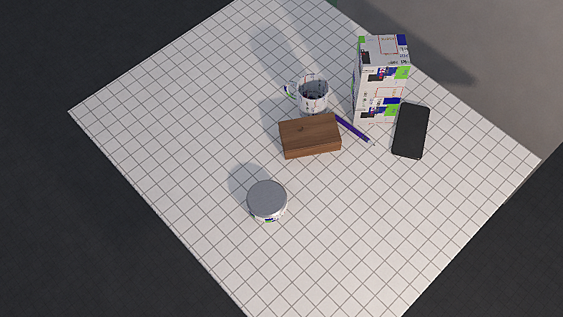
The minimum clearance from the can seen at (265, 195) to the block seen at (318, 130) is 68 mm.
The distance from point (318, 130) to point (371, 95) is 140 mm.
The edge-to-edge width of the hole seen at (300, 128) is 15 mm.
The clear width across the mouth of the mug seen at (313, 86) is 68 mm.
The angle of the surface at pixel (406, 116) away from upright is 90°.
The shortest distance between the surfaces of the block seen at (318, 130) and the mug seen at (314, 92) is 8 mm.
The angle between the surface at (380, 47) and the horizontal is 0°.
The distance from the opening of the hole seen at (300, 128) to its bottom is 3 mm.
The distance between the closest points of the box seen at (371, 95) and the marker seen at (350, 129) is 5 mm.
